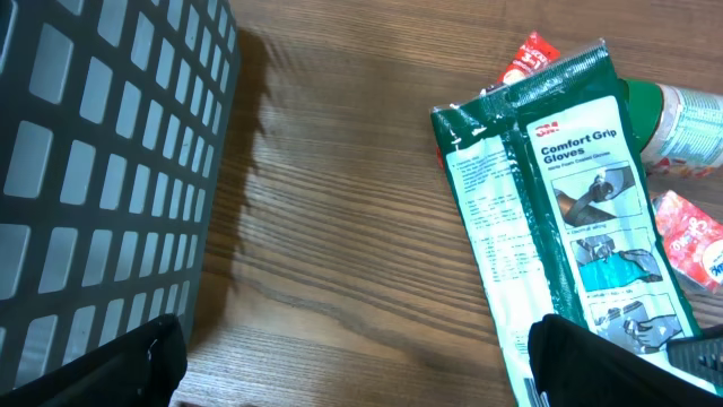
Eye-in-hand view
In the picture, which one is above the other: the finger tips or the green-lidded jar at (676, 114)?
the green-lidded jar at (676, 114)

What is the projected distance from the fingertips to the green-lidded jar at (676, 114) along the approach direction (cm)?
approx. 19.6 cm

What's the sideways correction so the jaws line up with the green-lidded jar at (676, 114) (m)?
right by 0.229 m

